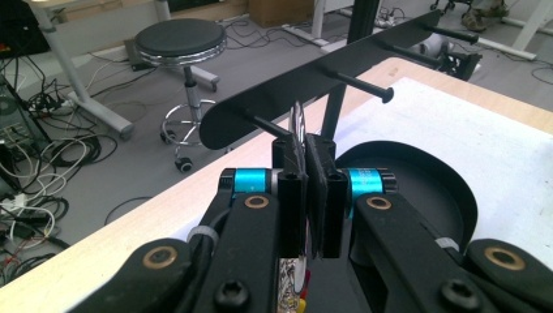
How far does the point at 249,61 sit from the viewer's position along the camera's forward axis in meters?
1.927

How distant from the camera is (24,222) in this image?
3.263 ft

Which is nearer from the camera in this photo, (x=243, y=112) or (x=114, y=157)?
(x=243, y=112)

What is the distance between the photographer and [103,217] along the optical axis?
1031 millimetres

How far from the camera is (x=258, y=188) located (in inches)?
3.42

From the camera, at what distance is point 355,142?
0.404m

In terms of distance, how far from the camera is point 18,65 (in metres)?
1.800

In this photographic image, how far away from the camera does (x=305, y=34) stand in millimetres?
2206

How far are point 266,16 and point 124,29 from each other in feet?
3.998

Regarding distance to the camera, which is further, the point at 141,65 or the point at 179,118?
the point at 141,65

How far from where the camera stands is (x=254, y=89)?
0.442ft

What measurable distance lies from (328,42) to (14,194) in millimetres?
2000

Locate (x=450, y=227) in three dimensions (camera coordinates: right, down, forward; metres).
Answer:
(0.189, 0.077, 0.305)

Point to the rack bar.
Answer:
(339, 84)

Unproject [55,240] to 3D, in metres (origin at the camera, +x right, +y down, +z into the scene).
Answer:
(-0.753, 0.286, 0.955)

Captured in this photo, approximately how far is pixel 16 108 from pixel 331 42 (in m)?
1.916

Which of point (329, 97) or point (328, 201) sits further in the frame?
point (329, 97)

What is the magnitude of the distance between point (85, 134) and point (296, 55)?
4.592ft
